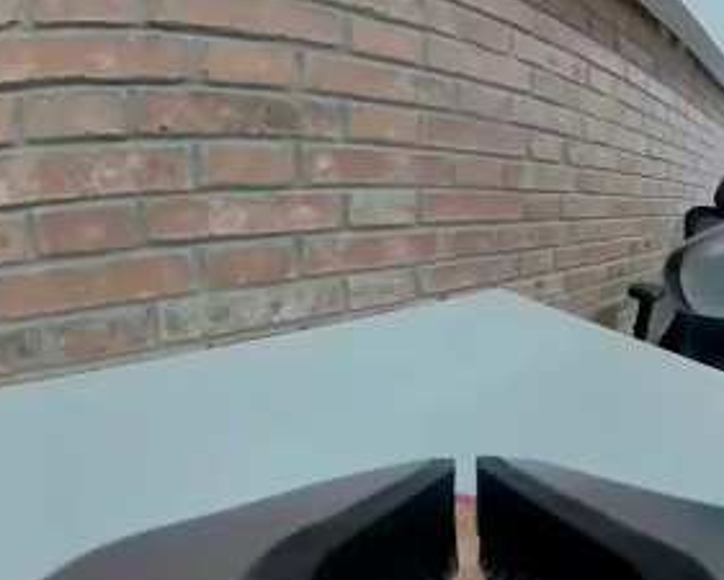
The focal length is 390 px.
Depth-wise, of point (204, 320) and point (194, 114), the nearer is point (194, 114).
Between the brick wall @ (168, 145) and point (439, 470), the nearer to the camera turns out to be point (439, 470).
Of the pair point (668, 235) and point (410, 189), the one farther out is point (668, 235).
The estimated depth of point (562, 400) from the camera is 0.34 m.
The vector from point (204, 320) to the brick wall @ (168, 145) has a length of 0.20 m.
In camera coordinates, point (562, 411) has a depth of 0.33 m.
